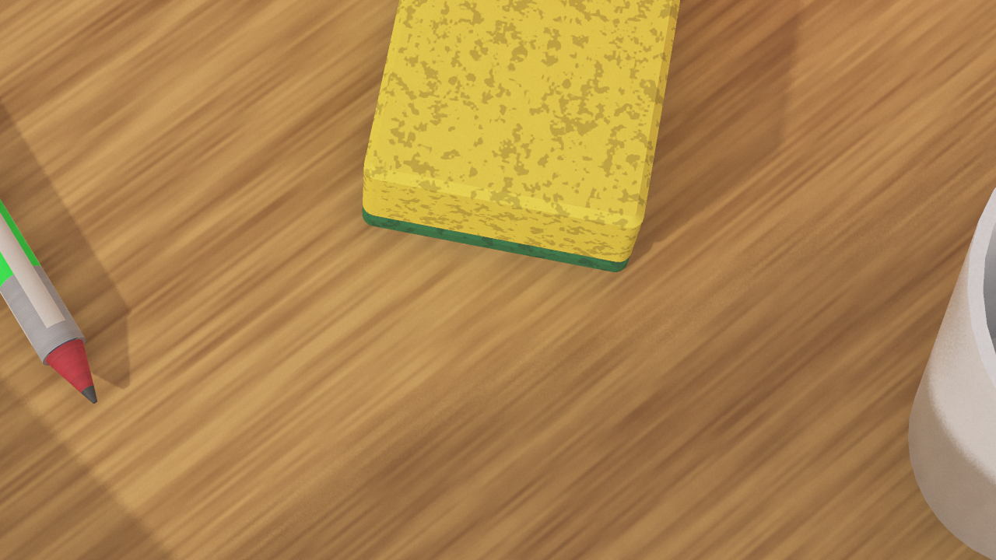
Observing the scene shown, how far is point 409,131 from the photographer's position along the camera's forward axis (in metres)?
0.52

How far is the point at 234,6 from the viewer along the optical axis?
21.96 inches

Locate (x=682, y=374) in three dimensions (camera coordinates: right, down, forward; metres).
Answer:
(0.043, 0.022, 0.534)

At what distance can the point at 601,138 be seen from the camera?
518mm

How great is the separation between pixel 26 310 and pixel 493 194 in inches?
4.27

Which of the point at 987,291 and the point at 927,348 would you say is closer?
the point at 987,291

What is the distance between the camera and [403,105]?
1.697 feet

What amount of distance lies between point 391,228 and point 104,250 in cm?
6.7

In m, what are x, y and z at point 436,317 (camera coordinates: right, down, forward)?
(-0.014, 0.009, 0.534)

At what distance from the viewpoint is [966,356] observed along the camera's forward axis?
1.463 feet

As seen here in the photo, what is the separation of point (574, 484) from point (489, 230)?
2.42 inches

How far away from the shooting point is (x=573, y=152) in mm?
516

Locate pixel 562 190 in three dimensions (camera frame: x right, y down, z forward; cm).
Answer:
(1.4, -2.0, 51.3)

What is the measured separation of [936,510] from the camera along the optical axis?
0.52m

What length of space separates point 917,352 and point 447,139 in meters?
0.12

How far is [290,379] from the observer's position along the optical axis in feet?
1.73

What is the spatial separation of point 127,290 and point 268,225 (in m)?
0.04

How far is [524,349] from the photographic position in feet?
1.75

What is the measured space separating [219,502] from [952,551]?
0.17m
